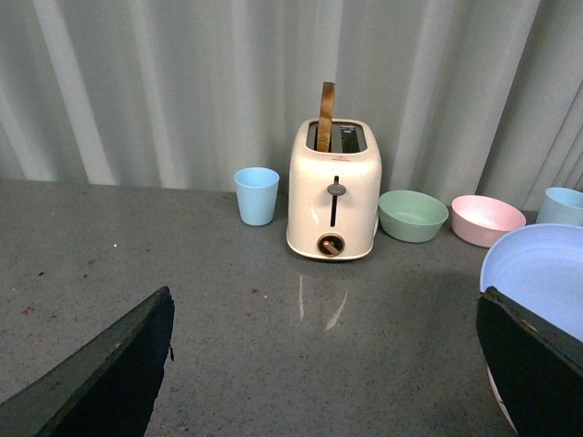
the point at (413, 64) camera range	596 mm
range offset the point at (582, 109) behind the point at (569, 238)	229 mm
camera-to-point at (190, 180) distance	777 mm
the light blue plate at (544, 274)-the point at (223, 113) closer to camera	the light blue plate at (544, 274)
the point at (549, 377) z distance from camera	75 mm
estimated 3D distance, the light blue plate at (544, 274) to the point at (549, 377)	372 mm
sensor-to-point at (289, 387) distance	381 mm
